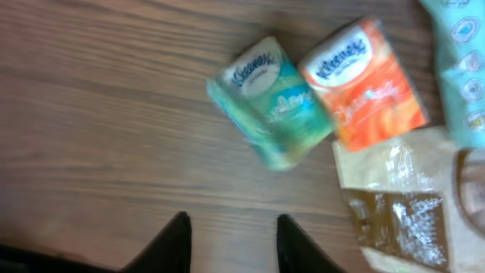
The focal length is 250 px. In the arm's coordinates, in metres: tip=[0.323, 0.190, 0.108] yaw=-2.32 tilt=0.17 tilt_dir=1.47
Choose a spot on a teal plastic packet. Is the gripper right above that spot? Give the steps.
Teal plastic packet: at (260, 91)
Where the gripper would land: (257, 127)
Offset right in the image ≈ 0.001 m
Offset up in the image ≈ 0.024 m
Image right, in the arm's axes = (cos(yaw), sin(yaw)) = (cos(-2.32), sin(-2.32)) = (-0.681, -0.732)
Image up, in the arm's axes = (-sin(yaw), cos(yaw)) = (0.732, -0.681)
Move = offset right × image right + offset up × image up = 0.001 × (-0.681, -0.732) + 0.024 × (0.732, -0.681) = (0.017, -0.017) m
New position = tip + move = (0.323, 0.190) + (0.017, -0.017) = (0.340, 0.173) m
Length of the move = √(0.017² + (-0.017)²) = 0.024 m
Lined up (within 0.02 m)? 0.024 ≥ 0.02, so no
